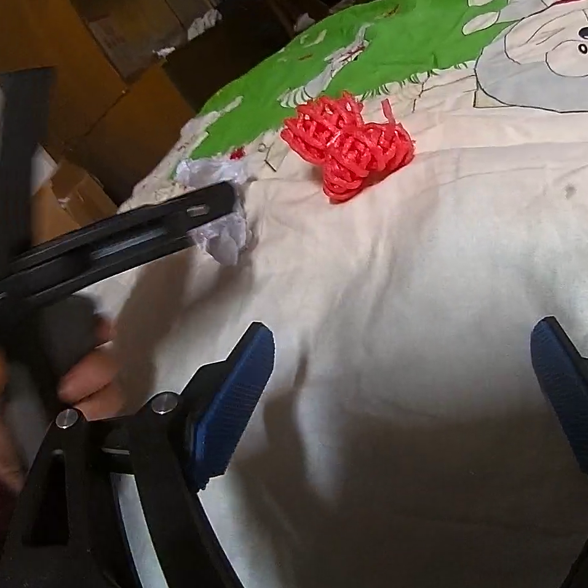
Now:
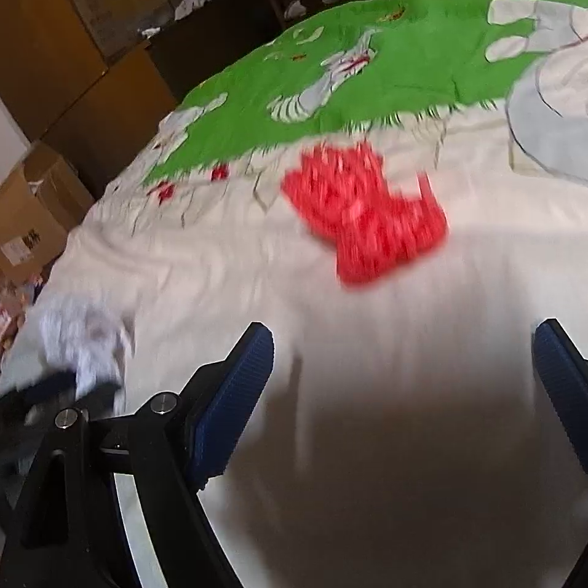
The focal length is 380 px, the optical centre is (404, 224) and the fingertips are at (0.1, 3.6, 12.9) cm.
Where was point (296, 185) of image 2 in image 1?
[291, 128]
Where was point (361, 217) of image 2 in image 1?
[340, 140]
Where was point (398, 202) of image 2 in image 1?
[370, 127]
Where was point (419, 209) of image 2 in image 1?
[387, 131]
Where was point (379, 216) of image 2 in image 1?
[354, 138]
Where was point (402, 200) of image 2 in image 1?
[373, 126]
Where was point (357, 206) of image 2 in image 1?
[337, 134]
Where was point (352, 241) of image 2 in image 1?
[333, 158]
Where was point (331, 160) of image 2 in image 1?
[319, 106]
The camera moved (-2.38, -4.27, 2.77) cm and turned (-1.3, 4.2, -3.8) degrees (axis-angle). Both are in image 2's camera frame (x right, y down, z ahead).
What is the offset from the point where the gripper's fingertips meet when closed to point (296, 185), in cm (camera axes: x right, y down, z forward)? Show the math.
Same point in image 1: (291, 128)
Lens distortion: small
With the camera's turn undone = (291, 128) rotated by (1.3, -4.2, 3.8) degrees = (266, 108)
Shift in y = 108 - 185 = -77 px
Pixels from centre = 108 - 224 = -116 px
Depth = (focal length * move down - pixels from centre * move ahead) / shift = (380 * (-4.27) - (-116) * 2.77) / (-77) = (-1622.6 - (-321.32)) / (-77) = -1301.28 / (-77) = 16.9 cm
Right of the camera ≈ -5.0 cm
Down from the camera ≈ -1.8 cm
From the fingertips = (right, down, depth) - fingertips = (-5.0, -1.8, 16.9) - (0.1, 3.6, 12.9) = (-5.1, -5.4, 4.0) cm
Is that point where the fingertips would close? no
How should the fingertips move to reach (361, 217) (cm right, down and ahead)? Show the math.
Same point in image 1: (340, 140)
Lens distortion: small
With the camera's turn undone = (340, 140) rotated by (1.3, -4.2, 3.8) degrees = (317, 125)
Shift in y = 125 - 217 = -92 px
Pixels from centre = 125 - 224 = -99 px
Depth = (focal length * move down - pixels from centre * move ahead) / shift = (380 * (-4.27) - (-99) * 2.77) / (-92) = (-1622.6 - (-274.23)) / (-92) = -1348.37 / (-92) = 14.7 cm
Right of the camera = (x - centre x) * depth / focal length = (361 - 404) * 14.7 / 380 = -1.7 cm
Down from the camera = (y - centre y) * depth / focal length = (217 - 224) * 14.7 / 380 = -0.3 cm
From the fingertips = (right, down, depth) - fingertips = (-1.7, -0.3, 14.7) - (0.1, 3.6, 12.9) = (-1.8, -3.9, 1.8) cm
Is that point where the fingertips would close? no
